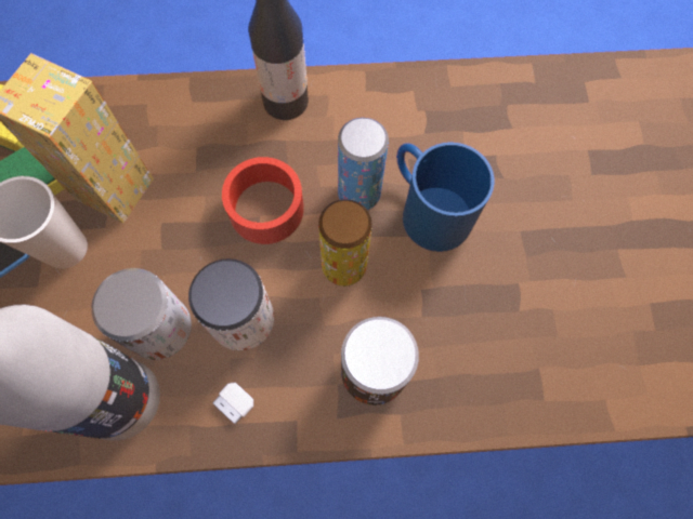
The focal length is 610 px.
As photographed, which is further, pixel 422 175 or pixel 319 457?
pixel 422 175

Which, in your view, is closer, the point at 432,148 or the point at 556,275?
the point at 432,148

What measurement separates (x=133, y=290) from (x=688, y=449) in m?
1.26

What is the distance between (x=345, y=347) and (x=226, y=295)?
12.7 centimetres

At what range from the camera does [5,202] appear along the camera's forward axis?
642mm

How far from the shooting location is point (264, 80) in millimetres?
715

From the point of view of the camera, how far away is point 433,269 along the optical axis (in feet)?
2.36

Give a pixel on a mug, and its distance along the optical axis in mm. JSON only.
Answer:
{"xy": [446, 189], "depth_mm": 751}

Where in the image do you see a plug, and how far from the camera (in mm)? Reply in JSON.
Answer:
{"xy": [234, 402], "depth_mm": 654}

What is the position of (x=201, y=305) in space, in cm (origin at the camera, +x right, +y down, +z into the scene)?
(-14.1, 4.5, 58.9)

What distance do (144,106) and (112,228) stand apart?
17.4 cm

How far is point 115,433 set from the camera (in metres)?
0.60

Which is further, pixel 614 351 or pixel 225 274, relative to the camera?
pixel 614 351

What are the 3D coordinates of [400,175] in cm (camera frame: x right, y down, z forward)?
(6.7, -10.6, 76.1)

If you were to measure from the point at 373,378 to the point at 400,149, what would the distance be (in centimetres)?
26.8

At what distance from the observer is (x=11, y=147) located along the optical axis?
2.463ft

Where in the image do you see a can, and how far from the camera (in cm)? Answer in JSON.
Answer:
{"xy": [378, 360], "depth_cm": 57.3}

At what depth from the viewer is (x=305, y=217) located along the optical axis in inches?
29.15

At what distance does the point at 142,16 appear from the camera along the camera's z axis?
1.69 meters

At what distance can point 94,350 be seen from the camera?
0.50 metres
